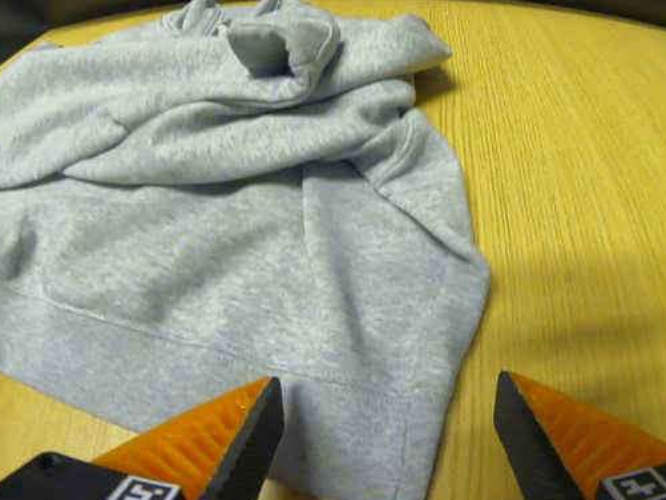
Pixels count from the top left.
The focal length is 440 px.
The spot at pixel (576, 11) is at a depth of 16.2in.
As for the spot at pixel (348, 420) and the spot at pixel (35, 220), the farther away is the spot at pixel (35, 220).
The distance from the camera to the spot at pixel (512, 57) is 13.0in.
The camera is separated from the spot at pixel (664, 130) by 9.8in.
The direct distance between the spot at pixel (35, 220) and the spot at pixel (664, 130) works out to 18.0in.
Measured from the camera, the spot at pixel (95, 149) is 9.5in away.
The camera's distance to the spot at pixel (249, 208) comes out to 8.4in.
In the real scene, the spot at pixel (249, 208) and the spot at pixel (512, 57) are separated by 11.6in, point to point.
